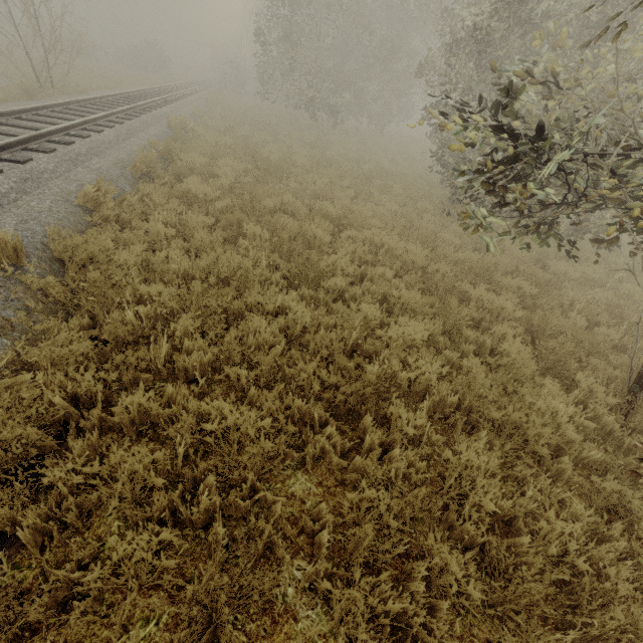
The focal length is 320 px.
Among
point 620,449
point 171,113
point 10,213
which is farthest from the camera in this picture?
point 171,113

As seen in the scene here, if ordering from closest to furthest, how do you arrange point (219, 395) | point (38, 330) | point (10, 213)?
point (219, 395) < point (38, 330) < point (10, 213)

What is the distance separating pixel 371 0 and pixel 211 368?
21.0m

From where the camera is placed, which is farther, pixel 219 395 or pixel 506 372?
pixel 506 372

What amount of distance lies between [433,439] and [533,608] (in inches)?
59.8

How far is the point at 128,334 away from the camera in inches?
144

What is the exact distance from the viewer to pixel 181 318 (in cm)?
394

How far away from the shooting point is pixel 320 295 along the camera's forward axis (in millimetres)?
5254

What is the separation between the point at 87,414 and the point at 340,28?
73.2 ft

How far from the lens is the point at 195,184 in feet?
24.7

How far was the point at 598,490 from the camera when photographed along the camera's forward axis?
11.2 feet

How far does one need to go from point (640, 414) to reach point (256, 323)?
5171mm

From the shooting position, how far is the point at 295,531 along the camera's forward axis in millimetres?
2643

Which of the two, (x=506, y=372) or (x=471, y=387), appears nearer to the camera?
(x=471, y=387)

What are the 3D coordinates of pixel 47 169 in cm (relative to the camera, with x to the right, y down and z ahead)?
(-541, -301, 635)

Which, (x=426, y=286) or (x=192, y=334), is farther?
(x=426, y=286)

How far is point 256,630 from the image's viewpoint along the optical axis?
7.00 ft

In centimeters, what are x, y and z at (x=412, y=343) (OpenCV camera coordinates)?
(121, 29, 428)

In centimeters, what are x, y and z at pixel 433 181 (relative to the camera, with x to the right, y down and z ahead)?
(518, -648, 1486)

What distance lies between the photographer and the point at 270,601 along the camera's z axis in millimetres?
2266

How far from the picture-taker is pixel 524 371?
4066 millimetres

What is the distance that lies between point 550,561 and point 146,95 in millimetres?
24355

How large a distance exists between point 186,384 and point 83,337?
133 centimetres
